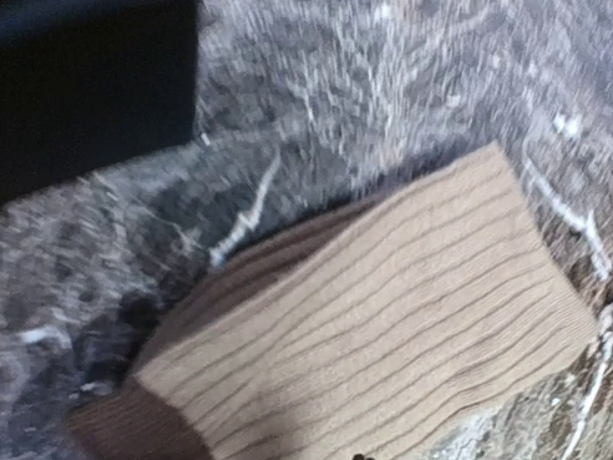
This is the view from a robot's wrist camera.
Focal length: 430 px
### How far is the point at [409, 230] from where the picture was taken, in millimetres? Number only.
120

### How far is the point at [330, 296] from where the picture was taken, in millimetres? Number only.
112

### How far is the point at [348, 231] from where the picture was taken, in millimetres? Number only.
112

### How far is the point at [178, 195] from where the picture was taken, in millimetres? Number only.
118

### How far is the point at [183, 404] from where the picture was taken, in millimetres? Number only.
94

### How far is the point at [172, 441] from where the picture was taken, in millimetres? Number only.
92

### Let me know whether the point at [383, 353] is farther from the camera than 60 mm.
yep

